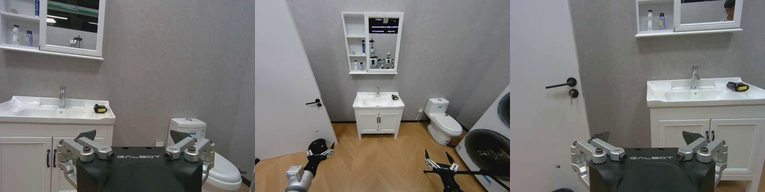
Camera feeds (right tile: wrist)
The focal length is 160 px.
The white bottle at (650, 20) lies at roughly 1.183 metres from the camera.
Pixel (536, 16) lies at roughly 0.762 metres from the camera.
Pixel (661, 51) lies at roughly 1.322 metres from the camera.
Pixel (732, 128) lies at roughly 1.005 metres from the camera.
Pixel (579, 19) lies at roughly 1.285 metres from the camera.
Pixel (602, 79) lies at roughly 1.429 metres from the camera.
